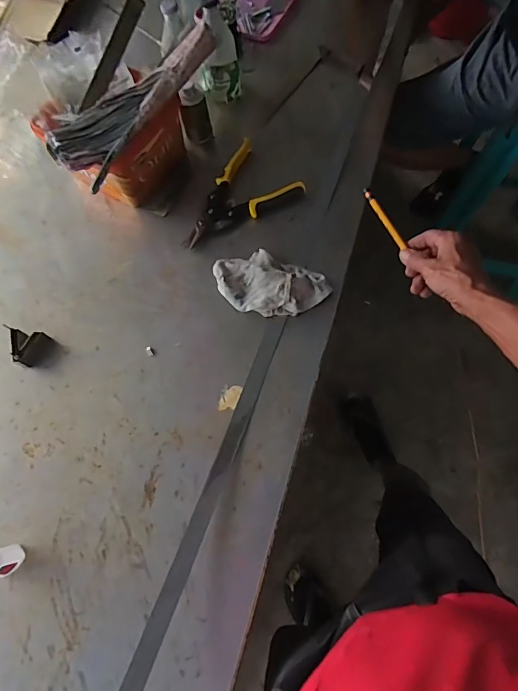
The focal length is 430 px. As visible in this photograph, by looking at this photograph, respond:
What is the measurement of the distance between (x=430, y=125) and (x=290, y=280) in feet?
2.952

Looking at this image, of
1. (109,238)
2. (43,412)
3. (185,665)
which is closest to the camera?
(185,665)

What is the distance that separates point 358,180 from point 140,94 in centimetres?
39.3

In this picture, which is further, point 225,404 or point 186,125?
point 186,125

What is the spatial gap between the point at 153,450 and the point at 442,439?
104.9 centimetres

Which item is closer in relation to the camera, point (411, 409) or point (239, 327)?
point (239, 327)

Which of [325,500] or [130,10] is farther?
[325,500]

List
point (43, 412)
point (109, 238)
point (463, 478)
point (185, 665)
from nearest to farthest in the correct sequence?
point (185, 665) → point (43, 412) → point (109, 238) → point (463, 478)

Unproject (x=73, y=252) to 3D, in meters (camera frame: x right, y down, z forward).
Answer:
(-0.323, -0.163, 0.745)

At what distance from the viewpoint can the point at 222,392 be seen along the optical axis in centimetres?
64.8

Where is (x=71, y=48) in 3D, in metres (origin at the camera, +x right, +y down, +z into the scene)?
(-0.294, -0.466, 0.667)

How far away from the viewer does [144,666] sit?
1.687 feet

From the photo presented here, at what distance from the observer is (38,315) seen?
27.82 inches

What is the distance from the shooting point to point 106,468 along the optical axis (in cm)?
62.3

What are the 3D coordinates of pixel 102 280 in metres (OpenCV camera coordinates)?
(-0.264, -0.110, 0.724)

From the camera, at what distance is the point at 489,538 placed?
126.9 centimetres

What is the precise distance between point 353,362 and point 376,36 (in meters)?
0.956

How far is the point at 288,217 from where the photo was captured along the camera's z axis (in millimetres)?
744

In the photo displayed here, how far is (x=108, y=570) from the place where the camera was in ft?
1.909

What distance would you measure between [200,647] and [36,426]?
385 millimetres

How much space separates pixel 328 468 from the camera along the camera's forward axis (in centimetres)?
136.1

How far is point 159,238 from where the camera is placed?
29.10 inches

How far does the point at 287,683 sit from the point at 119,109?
2.659 feet
